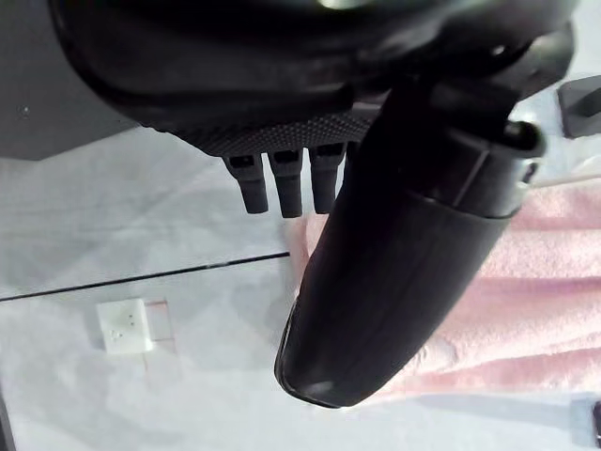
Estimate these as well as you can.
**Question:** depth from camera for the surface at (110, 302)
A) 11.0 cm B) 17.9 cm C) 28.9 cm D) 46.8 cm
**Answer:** D

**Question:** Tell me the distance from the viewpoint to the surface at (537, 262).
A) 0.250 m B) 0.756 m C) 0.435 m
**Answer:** A

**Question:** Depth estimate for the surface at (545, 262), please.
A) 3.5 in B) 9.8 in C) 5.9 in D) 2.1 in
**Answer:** B

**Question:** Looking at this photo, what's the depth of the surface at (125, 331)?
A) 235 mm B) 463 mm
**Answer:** B

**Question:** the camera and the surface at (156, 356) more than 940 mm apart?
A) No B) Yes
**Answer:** A

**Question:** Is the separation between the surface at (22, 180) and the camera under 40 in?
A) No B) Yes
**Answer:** B

